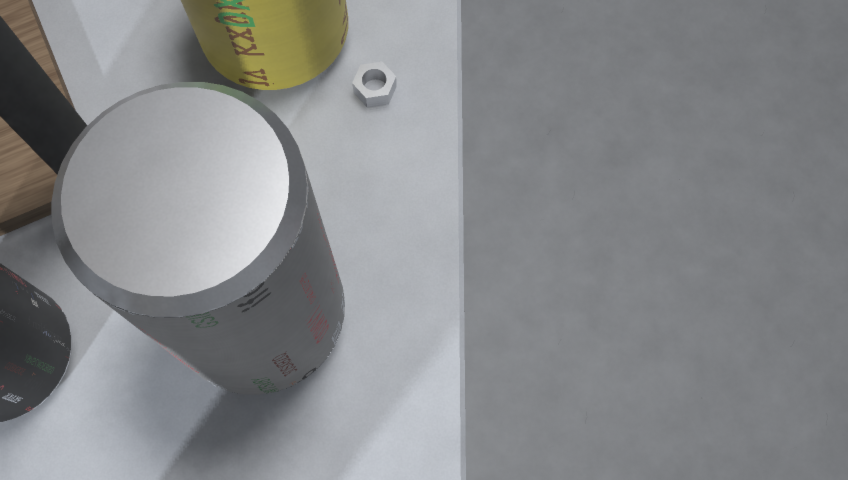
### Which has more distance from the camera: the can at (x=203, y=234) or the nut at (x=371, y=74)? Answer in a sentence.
The nut sits farther back.

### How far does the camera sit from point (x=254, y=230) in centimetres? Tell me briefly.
About 21.7 centimeters.

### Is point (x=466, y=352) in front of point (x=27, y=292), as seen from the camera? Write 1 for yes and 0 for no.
0

